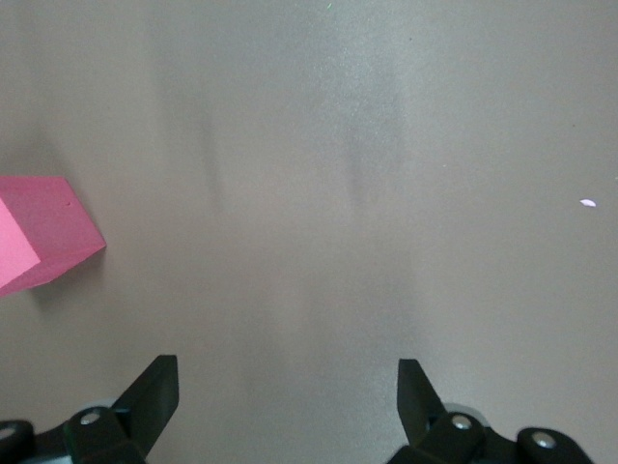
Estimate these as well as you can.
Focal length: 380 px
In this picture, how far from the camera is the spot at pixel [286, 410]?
about 0.279 m
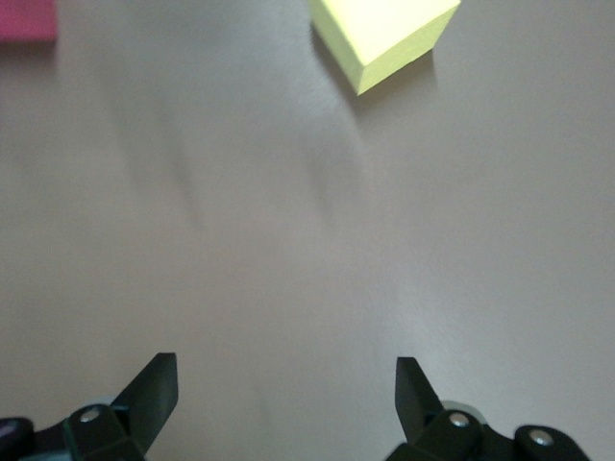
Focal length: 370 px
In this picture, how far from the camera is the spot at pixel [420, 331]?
about 0.280 m
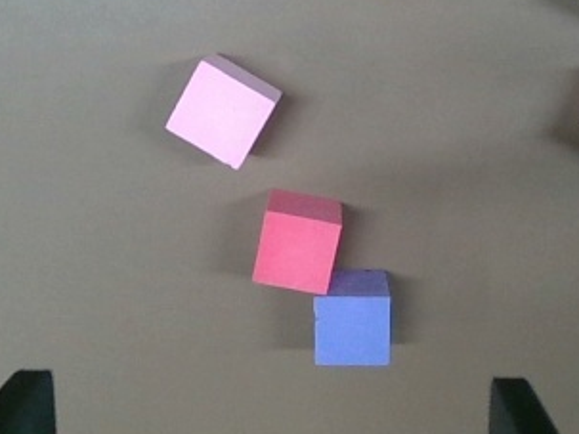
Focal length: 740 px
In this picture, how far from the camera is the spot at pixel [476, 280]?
about 0.640 m
